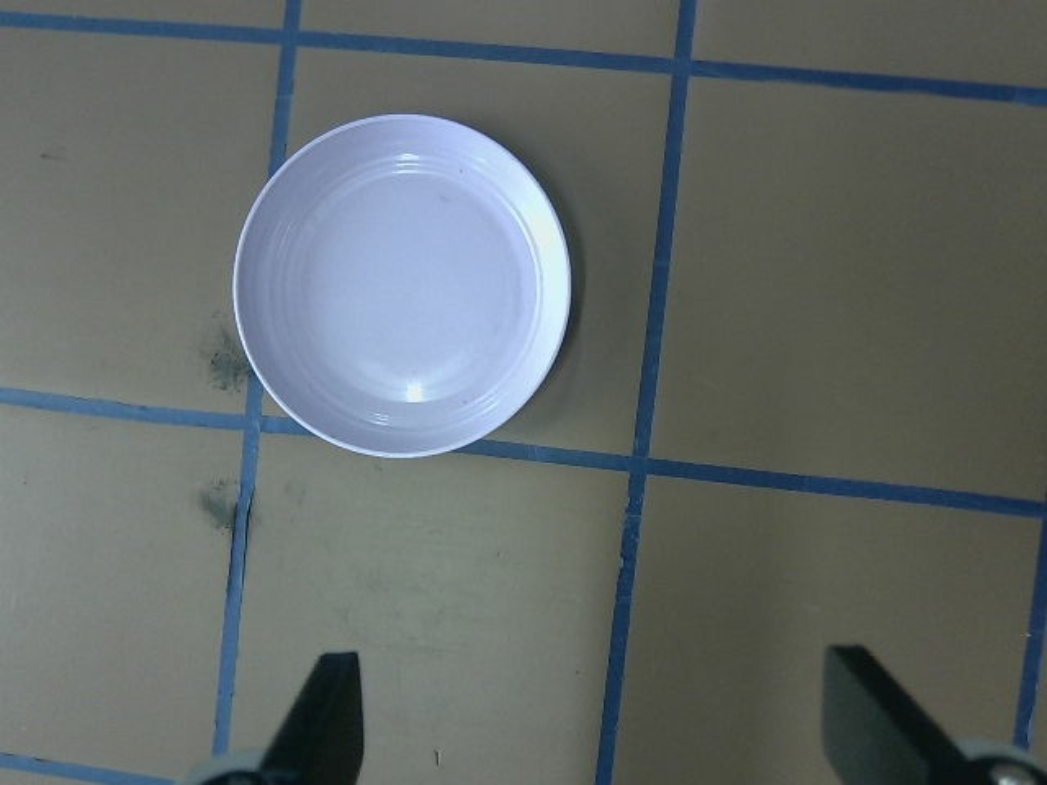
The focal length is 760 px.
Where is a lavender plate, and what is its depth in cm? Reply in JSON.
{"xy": [401, 285], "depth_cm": 45.8}
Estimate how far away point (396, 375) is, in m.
0.460
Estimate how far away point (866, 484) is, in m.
0.444
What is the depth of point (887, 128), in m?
0.440
